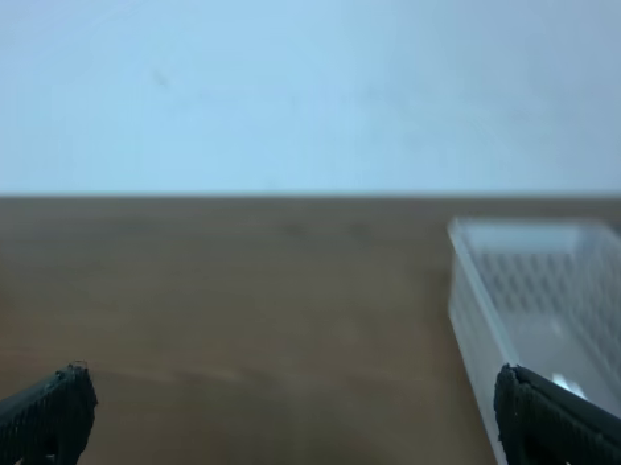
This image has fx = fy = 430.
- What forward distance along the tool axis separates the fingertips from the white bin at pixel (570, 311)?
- approx. 23.1 centimeters
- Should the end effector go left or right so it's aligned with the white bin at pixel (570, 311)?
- right
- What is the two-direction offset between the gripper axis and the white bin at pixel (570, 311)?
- right by 24.2 centimeters / down by 14.5 centimeters
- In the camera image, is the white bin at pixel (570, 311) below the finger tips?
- no
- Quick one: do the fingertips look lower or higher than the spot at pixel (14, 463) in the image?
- higher
